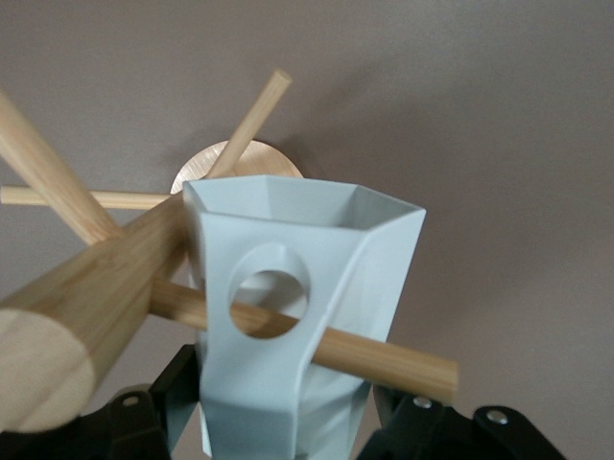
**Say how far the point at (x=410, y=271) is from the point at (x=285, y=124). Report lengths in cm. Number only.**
19.5

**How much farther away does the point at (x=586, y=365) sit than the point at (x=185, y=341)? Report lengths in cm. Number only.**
5.9

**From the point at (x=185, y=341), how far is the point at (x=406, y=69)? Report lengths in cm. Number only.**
34.4

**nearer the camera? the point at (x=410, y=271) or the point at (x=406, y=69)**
point at (x=406, y=69)

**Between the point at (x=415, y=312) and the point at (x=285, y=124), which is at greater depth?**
point at (x=415, y=312)

